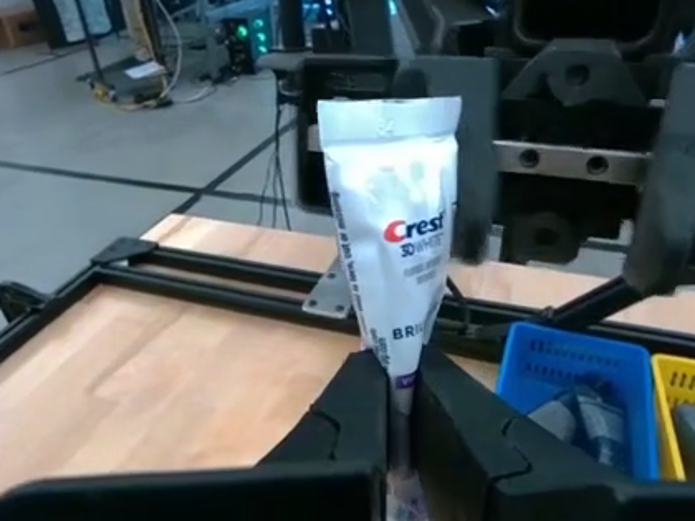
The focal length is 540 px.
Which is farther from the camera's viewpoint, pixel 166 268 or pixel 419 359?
pixel 166 268

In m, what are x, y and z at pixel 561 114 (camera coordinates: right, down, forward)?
(0.068, -0.046, 0.170)

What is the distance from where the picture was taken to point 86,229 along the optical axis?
102.56 inches

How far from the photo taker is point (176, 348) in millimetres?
562

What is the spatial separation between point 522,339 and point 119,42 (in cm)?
582.1

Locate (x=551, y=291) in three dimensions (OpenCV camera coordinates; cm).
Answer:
(23.3, 3.6, 60.8)

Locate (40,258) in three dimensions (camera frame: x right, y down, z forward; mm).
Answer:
(-1368, -6, 2379)

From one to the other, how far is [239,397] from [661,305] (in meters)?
0.459

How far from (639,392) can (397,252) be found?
0.411m

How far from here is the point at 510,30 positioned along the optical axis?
0.178 meters

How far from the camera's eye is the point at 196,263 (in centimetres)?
66.8

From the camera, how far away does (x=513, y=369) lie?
47.2 centimetres

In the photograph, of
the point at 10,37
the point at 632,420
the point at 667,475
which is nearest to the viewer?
the point at 667,475

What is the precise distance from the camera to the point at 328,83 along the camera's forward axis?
189 millimetres

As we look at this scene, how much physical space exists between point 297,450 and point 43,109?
4.999 metres

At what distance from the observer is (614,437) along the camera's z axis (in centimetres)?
40.4

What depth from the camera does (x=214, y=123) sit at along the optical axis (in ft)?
12.659

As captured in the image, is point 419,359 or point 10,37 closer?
point 419,359

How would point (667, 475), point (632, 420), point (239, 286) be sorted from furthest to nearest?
point (239, 286) > point (632, 420) > point (667, 475)

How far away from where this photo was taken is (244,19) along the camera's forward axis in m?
4.829

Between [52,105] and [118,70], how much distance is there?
618mm

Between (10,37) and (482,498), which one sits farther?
(10,37)

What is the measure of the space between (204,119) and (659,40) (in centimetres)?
405.7
